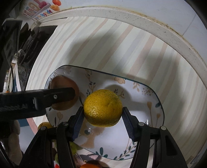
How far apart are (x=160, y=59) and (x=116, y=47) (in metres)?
0.102

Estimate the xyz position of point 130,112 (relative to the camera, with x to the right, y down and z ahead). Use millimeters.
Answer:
(49, 44, 135)

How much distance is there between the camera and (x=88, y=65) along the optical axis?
0.173m

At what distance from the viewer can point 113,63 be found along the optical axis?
0.521 ft

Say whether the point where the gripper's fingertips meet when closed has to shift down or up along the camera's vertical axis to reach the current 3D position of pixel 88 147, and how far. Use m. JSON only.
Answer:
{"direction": "down", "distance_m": 0.087}

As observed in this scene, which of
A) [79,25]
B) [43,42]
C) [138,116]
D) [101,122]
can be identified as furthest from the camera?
[43,42]

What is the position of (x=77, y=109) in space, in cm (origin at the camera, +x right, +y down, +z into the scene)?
(-5.5, 4.6, 16.2)

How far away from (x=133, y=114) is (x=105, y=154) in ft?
0.326

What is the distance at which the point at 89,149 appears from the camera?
12.7cm

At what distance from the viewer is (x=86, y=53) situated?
7.02 inches

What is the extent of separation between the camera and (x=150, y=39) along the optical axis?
0.140 meters

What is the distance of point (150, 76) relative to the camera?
137mm

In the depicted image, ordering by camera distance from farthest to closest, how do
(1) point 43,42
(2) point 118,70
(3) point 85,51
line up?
(1) point 43,42
(3) point 85,51
(2) point 118,70

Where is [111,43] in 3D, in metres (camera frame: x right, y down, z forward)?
(0.020, -0.102, 0.164)

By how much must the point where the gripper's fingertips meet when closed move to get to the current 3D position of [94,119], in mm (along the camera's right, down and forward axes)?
(-11, 2, -35)

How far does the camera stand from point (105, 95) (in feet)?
0.331

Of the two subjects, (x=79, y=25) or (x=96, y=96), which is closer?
(x=96, y=96)

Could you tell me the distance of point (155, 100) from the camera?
108 mm

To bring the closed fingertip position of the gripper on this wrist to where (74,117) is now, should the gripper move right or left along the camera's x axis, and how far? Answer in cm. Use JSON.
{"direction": "left", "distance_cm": 3.4}

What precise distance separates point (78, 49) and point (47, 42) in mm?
205

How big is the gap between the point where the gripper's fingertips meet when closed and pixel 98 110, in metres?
0.038

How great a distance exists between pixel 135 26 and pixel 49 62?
0.287 metres

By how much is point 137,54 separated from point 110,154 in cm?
21.2

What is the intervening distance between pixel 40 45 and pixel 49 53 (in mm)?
134

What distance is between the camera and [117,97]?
110mm

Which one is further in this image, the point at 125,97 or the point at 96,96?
the point at 125,97
